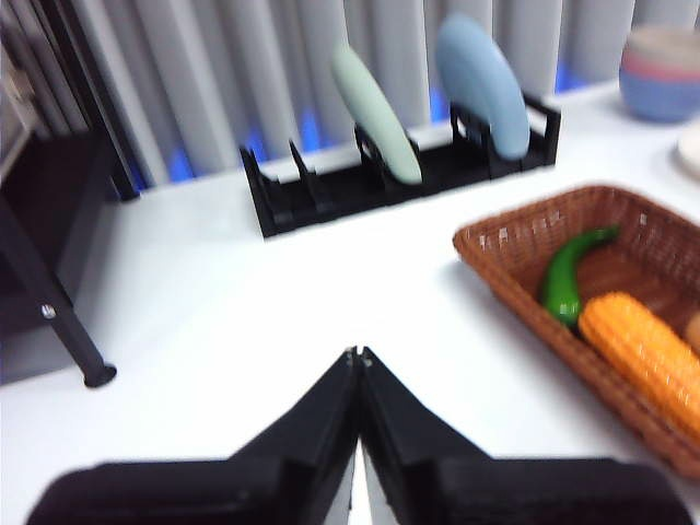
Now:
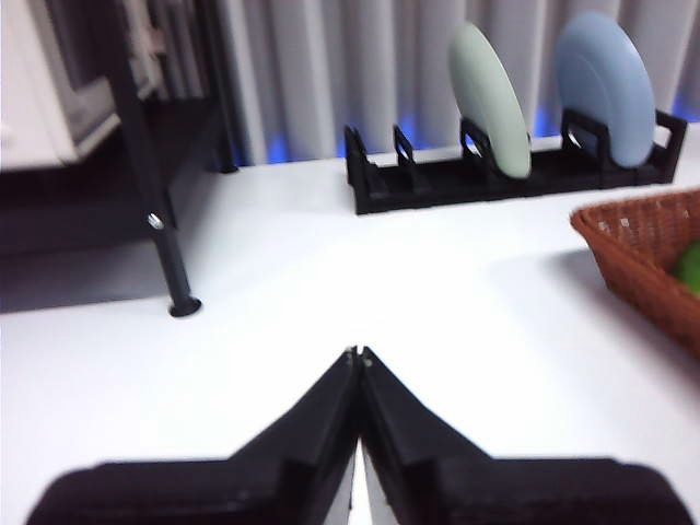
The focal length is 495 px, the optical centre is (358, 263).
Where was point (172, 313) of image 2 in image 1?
[86, 384]
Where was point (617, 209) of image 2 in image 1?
[495, 223]
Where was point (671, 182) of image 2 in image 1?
[554, 163]
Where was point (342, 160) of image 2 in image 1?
[245, 176]
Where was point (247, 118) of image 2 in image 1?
[139, 142]
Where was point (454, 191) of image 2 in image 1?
[355, 203]
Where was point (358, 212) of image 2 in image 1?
[265, 236]
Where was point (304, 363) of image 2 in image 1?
[222, 422]
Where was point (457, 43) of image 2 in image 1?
[336, 61]
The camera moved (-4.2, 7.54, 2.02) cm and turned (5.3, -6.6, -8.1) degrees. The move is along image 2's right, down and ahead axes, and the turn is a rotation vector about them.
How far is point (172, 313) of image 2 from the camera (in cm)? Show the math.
Same point in image 1: (86, 384)
Lens distortion: small
With the camera's turn undone = (86, 384) rotated by (-5.3, 6.6, 8.1) degrees = (134, 391)
Parallax in y = 391 - 313 = 78 px
Pixels from centre = 391 - 263 = 128 px
Depth = (focal length * move down - pixels from centre * move ahead) / parallax = (495 * 7.54 - 128 * 2.02) / 78 = (3732.3 - 258.56) / 78 = 3473.74 / 78 = 44.5 cm
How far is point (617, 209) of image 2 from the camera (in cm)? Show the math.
Same point in image 1: (495, 223)
Lens distortion: small
With the camera's turn undone = (495, 223) rotated by (-5.3, 6.6, 8.1) degrees = (560, 293)
Parallax in y = 293 - 209 = 84 px
Pixels from centre = 293 - 263 = 30 px
Depth = (focal length * move down - pixels from centre * move ahead) / parallax = (495 * 7.54 - 30 * 2.02) / 84 = (3732.3 - 60.6) / 84 = 3671.7 / 84 = 43.7 cm
